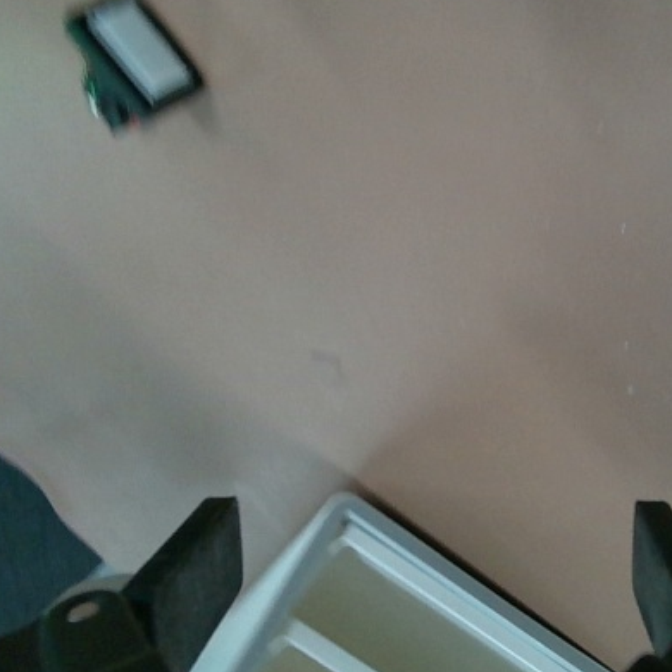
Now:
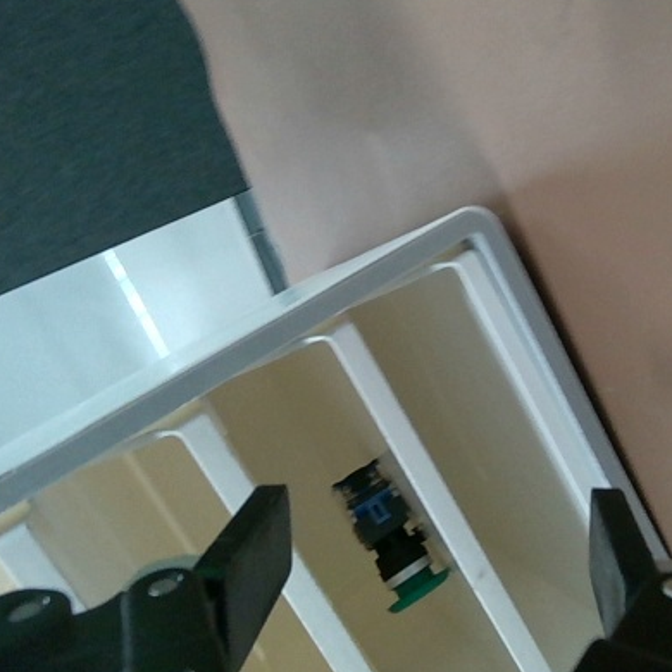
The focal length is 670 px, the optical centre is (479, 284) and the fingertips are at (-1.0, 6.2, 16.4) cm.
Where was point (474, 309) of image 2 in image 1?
[373, 563]
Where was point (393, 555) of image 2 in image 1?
out of view
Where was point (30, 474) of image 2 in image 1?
out of view
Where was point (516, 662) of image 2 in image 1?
out of view
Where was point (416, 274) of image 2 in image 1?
[321, 561]
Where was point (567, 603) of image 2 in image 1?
out of view
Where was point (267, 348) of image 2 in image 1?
out of view
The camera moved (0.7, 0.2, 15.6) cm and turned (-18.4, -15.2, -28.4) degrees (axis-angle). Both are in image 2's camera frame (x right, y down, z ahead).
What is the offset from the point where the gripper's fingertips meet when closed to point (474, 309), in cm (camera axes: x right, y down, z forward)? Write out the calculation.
In image 1: (373, 563)
Lens distortion: small, but the parallax is too slight for a reliable depth
Estimated depth ≈ 32.1 cm
Right of the camera = (x − centre x) × depth ÷ focal length = (474 − 479) × 32.1 ÷ 670 = -0.2 cm
Down from the camera = (y − centre y) × depth ÷ focal length = (309 − 284) × 32.1 ÷ 670 = 1.2 cm
From the fingertips = (right, down, depth) − fingertips = (-0.2, 1.2, 32.1) − (-1.0, 6.2, 16.4) = (0.8, -5.0, 15.7) cm
Between the fingers? no
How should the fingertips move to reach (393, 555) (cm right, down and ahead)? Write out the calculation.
In image 1: out of view, so can't triangulate
Estimated depth ≈ 37.0 cm
Right of the camera = (x − centre x) × depth ÷ focal length = (393 − 479) × 37.0 ÷ 670 = -4.7 cm
Down from the camera = (y − centre y) × depth ÷ focal length = (555 − 284) × 37.0 ÷ 670 = 15.0 cm
From the fingertips = (right, down, depth) − fingertips = (-4.7, 15.0, 37.0) − (-1.0, 6.2, 16.4) = (-3.7, 8.8, 20.6) cm
Between the fingers? no
